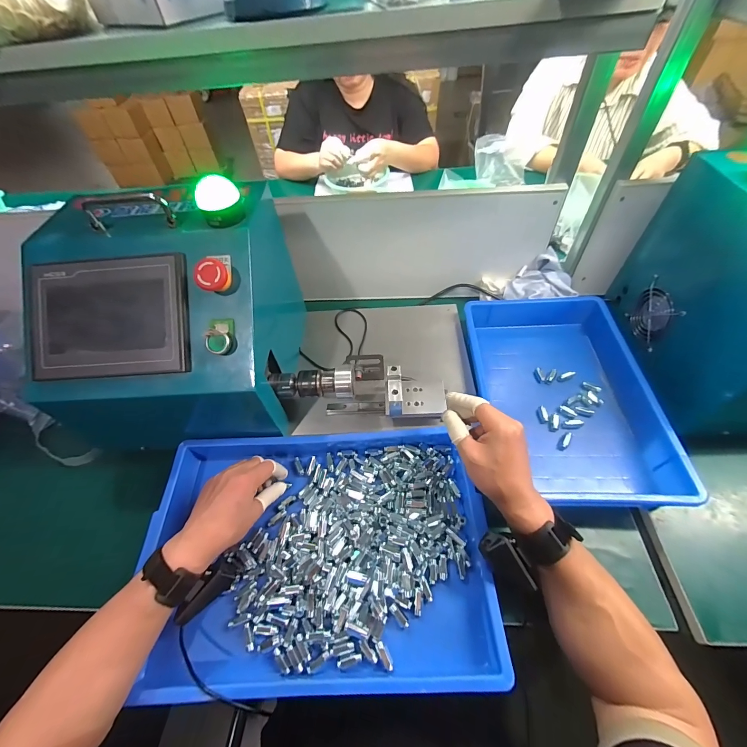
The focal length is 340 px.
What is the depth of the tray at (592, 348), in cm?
54.1
